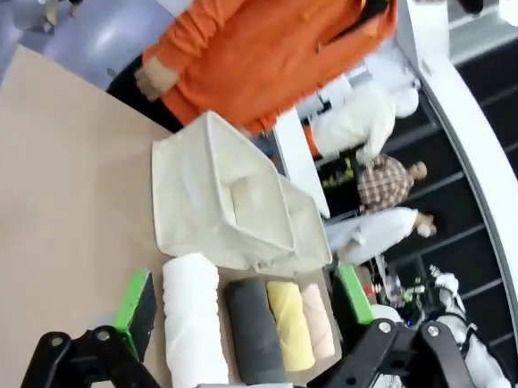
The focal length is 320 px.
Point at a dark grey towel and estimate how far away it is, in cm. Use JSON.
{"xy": [254, 334], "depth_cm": 54.6}
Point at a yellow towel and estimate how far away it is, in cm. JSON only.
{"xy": [285, 298], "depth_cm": 72.6}
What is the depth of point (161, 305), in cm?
46.5
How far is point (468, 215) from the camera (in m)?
3.59
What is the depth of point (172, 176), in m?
0.55
